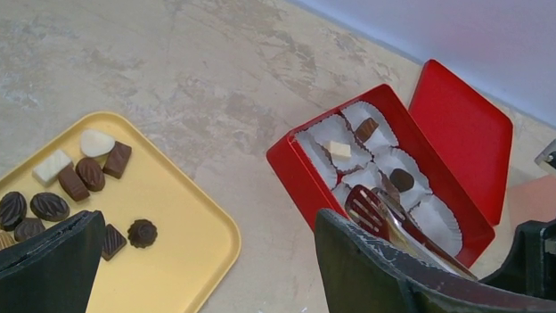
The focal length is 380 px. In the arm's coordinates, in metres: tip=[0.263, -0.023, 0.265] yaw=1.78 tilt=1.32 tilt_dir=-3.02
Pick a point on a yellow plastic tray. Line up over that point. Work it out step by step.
Yellow plastic tray: at (157, 281)
Spot straight below the gripper: (125, 294)
Gap right in the image: about 0.028 m
Gap up in the image: about 0.013 m
Image right, in the arm's axes = (cos(yaw), sin(yaw)) = (cos(1.78), sin(1.78)) = (-0.208, 0.978)
Image up, in the arm's axes = (-sin(yaw), cos(yaw)) = (-0.978, -0.208)
Move = gap right * image right + gap up * image up = 0.028 * (-0.208, 0.978) + 0.013 * (-0.978, -0.208) = (-0.019, 0.025) m
Goal = tip + move = (0.263, -0.023) + (-0.019, 0.025) = (0.244, 0.002) m
Distance to move = sqrt((-0.019)^2 + 0.025^2) = 0.031 m
Lined up already (within 0.02 m)? 0.031 >= 0.02, so no
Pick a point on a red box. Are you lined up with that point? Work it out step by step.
Red box: at (309, 192)
Spot straight below the gripper: (125, 294)
Gap right in the image: about 0.188 m
Gap up in the image: about 0.115 m
Image right, in the arm's axes = (cos(yaw), sin(yaw)) = (cos(1.78), sin(1.78)) = (-0.208, 0.978)
Image up, in the arm's axes = (-sin(yaw), cos(yaw)) = (-0.978, -0.208)
Move = gap right * image right + gap up * image up = 0.188 * (-0.208, 0.978) + 0.115 * (-0.978, -0.208) = (-0.152, 0.160) m
Goal = tip + move = (0.263, -0.023) + (-0.152, 0.160) = (0.111, 0.137) m
Distance to move = sqrt((-0.152)^2 + 0.160^2) = 0.221 m
Lined up (within 0.02 m)? 0.221 >= 0.02, so no
